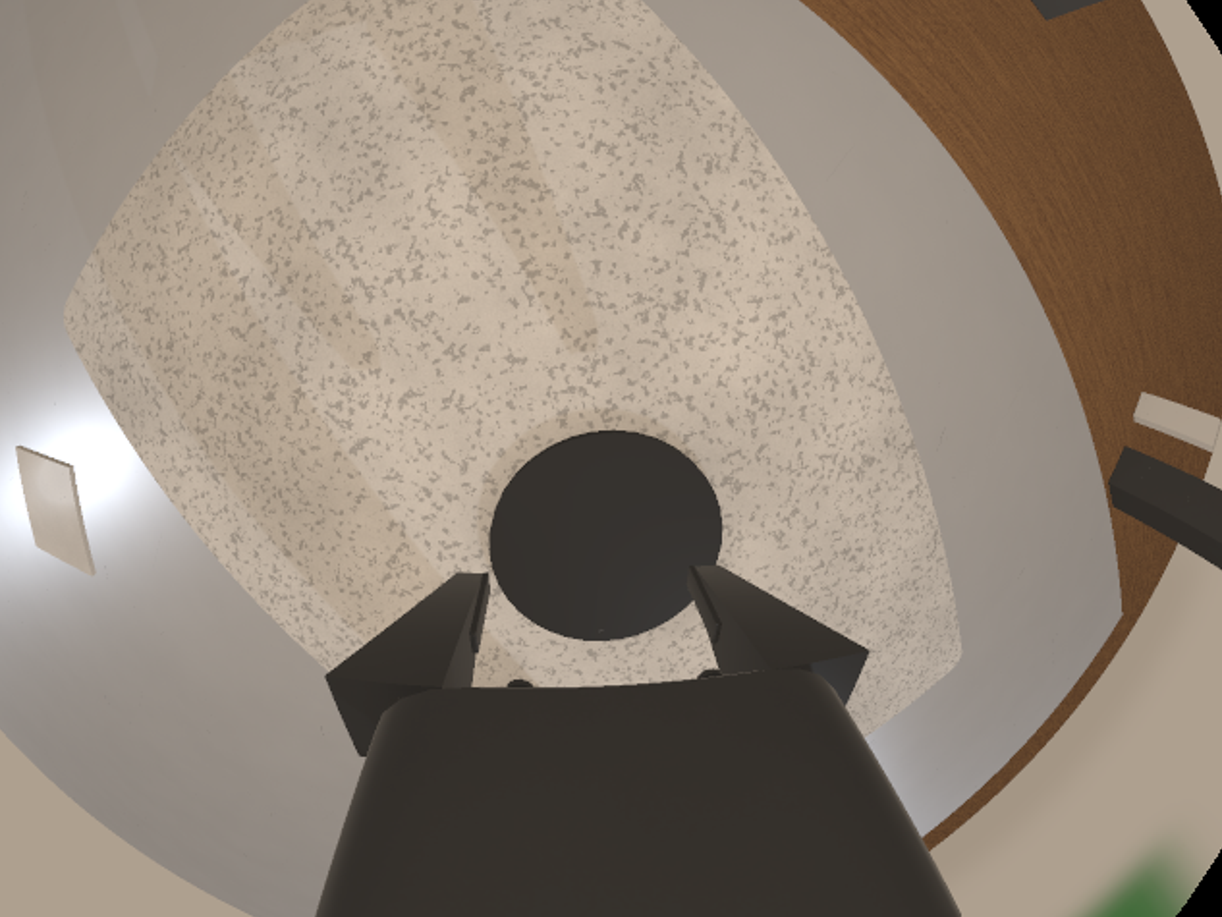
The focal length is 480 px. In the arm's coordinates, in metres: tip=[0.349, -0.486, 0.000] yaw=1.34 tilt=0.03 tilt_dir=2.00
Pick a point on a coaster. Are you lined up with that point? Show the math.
Coaster: at (603, 535)
Where the gripper would land: (582, 535)
Offset right in the picture ≈ 0.007 m
Offset up in the picture ≈ 0.000 m
Picture right, in the arm's axes = (cos(yaw), sin(yaw)) = (cos(1.34), sin(1.34)) = (0.229, 0.973)
Picture up, in the arm's axes = (-sin(yaw), cos(yaw)) = (-0.973, 0.229)
Move = offset right × picture right + offset up × picture up = 0.007 × (0.229, 0.973) + 0.000 × (-0.973, 0.229) = (0.002, 0.007) m
Goal = tip + move = (0.349, -0.486) + (0.002, 0.007) = (0.351, -0.479) m
Length of the move = √(0.002² + 0.007²) = 0.007 m
Lined up (within 0.02 m)? 0.007 < 0.02, so yes
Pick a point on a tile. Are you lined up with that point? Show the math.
Tile: at (55, 508)
Where the gripper would land: (582, 535)
Offset right in the picture ≈ -0.298 m
Offset up in the picture ≈ 0.007 m
Picture right, in the arm's axes = (cos(yaw), sin(yaw)) = (cos(1.34), sin(1.34)) = (0.229, 0.973)
Picture up, in the arm's axes = (-sin(yaw), cos(yaw)) = (-0.973, 0.229)
Move = offset right × picture right + offset up × picture up = -0.298 × (0.229, 0.973) + 0.007 × (-0.973, 0.229) = (-0.075, -0.288) m
Goal = tip + move = (0.349, -0.486) + (-0.075, -0.288) = (0.274, -0.774) m
Length of the move = √((-0.075)² + (-0.288)²) = 0.298 m
Lined up (within 0.02 m)? 0.298 ≥ 0.02, so no
